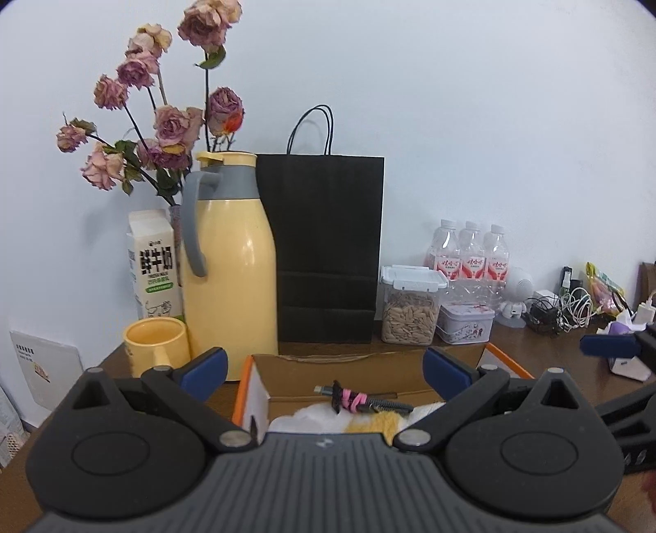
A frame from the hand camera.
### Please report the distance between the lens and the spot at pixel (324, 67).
529 mm.

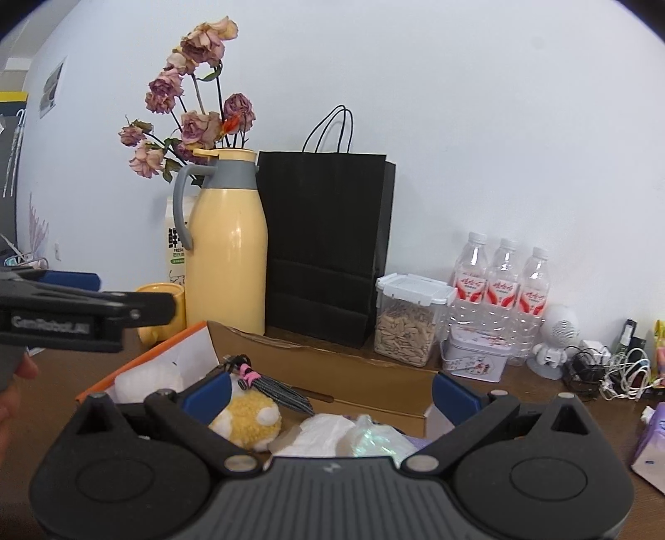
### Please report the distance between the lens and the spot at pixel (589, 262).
451 mm.

